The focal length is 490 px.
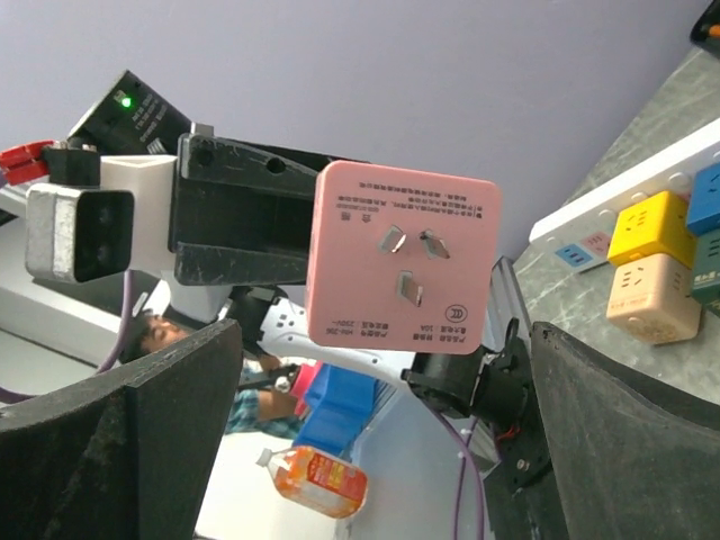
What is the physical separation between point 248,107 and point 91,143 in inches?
18.23

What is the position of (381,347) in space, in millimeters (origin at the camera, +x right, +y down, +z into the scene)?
(8, 25, 161)

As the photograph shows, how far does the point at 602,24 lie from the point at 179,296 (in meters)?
0.62

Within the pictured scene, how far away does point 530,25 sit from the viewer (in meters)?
0.62

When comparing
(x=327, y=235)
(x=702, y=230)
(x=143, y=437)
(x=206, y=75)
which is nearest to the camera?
(x=143, y=437)

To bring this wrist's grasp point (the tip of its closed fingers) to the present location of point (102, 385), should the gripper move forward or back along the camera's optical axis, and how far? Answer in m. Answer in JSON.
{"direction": "back", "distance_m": 0.053}

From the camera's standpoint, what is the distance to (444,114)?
69.1 centimetres

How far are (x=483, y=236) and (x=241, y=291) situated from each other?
0.49 metres

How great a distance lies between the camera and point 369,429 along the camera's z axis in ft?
3.34

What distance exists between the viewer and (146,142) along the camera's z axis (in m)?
0.30

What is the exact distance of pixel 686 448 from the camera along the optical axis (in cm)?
6.2

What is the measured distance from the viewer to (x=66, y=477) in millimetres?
76

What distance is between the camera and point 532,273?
699 millimetres

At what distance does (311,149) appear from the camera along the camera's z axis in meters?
0.74

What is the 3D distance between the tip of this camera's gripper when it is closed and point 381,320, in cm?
0.9

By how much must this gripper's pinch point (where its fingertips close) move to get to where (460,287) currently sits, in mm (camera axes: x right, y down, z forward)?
(26, -12, 11)

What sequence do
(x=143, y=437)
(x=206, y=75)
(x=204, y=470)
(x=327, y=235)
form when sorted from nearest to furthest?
(x=143, y=437)
(x=204, y=470)
(x=327, y=235)
(x=206, y=75)

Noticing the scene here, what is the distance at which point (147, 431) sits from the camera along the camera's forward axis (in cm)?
9.8

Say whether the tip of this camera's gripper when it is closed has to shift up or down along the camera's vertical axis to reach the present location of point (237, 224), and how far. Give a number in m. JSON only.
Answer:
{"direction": "up", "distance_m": 0.041}

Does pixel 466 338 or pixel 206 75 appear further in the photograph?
pixel 206 75

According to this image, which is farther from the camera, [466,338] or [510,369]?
[510,369]

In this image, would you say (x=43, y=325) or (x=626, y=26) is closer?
(x=626, y=26)

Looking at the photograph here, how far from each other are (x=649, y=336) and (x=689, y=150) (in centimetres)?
16.5

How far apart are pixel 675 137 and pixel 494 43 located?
260 millimetres

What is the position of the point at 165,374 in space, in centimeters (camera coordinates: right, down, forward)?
(-4.0, 2.1, 10.4)

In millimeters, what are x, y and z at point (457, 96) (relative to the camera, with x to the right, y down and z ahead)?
(138, -245, 676)

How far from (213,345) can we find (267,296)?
1.616 ft
